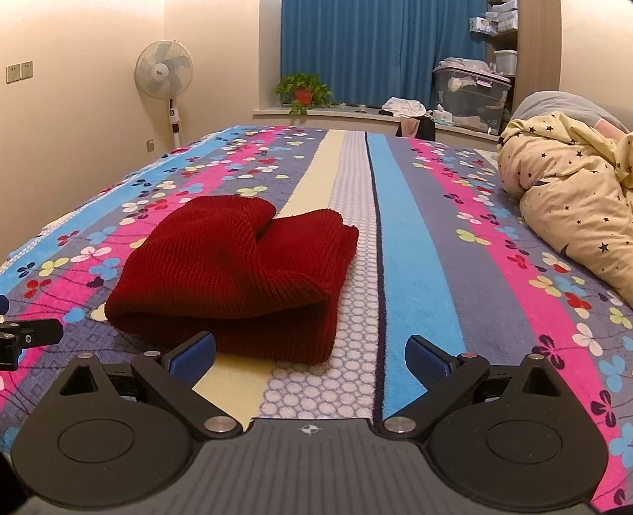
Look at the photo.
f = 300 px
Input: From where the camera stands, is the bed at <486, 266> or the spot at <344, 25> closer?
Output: The bed at <486, 266> is in front.
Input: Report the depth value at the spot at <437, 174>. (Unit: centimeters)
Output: Looks like 99.1 cm.
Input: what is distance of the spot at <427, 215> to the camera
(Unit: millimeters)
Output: 671 mm.
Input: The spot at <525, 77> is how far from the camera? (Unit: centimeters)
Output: Estimated at 152.6 cm.
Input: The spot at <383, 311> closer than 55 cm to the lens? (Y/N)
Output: Y
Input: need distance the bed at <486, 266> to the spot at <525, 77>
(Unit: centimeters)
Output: About 206.9 cm.
